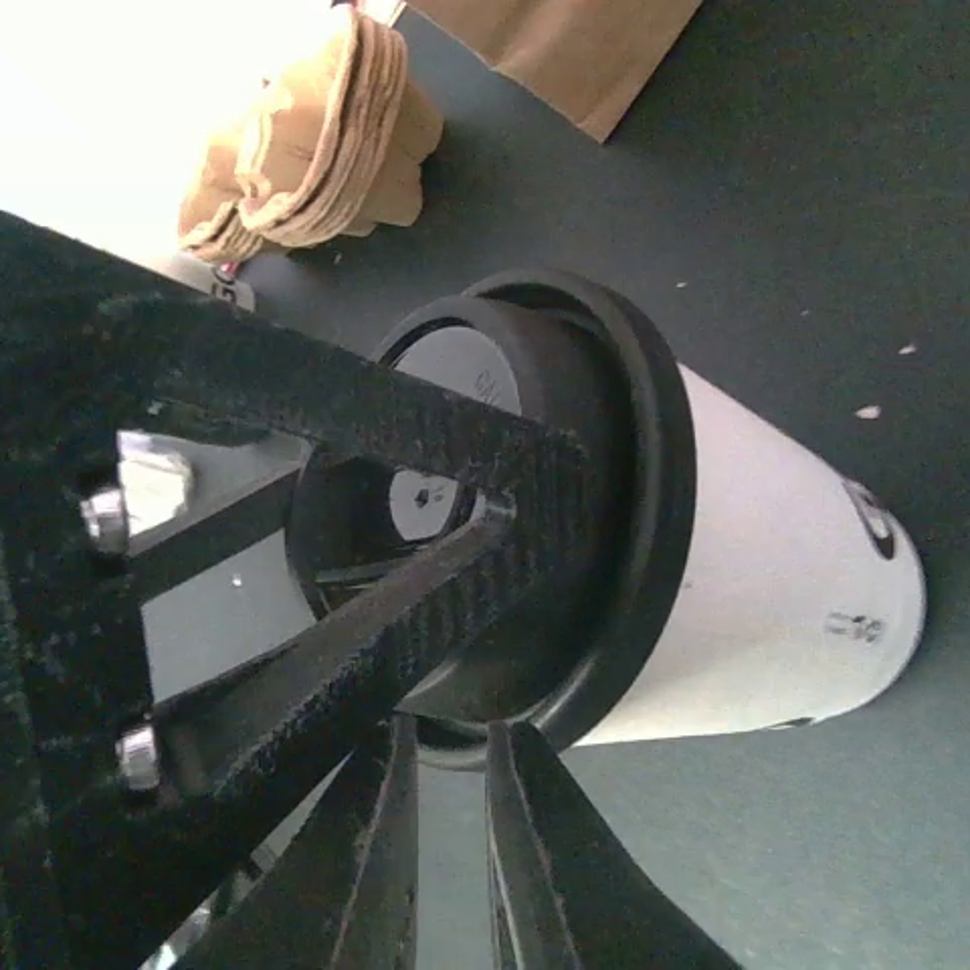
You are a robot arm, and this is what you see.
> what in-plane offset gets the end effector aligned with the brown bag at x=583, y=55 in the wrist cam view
4.7 centimetres to the right / 8.8 centimetres up.
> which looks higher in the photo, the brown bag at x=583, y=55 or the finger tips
The brown bag at x=583, y=55.
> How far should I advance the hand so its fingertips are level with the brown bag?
24.1 centimetres.
